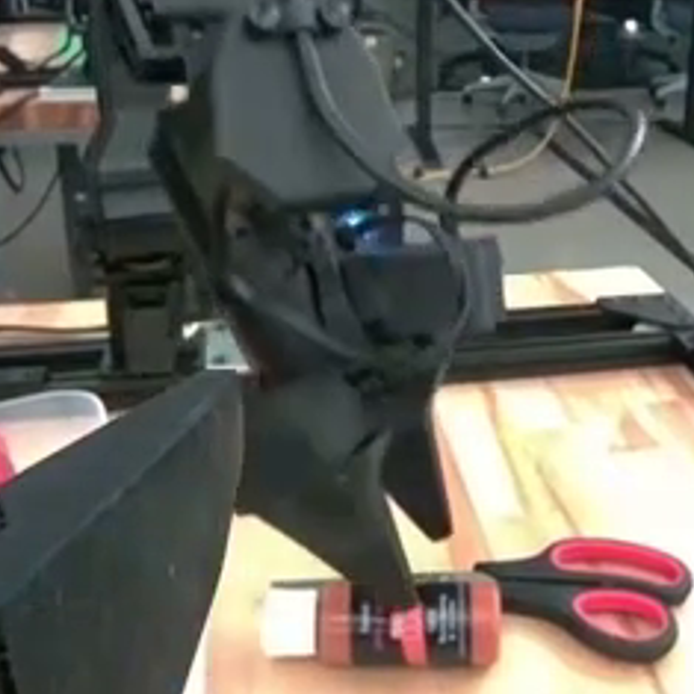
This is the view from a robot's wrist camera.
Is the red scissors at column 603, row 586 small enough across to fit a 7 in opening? yes
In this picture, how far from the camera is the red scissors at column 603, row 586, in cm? 44.8 cm
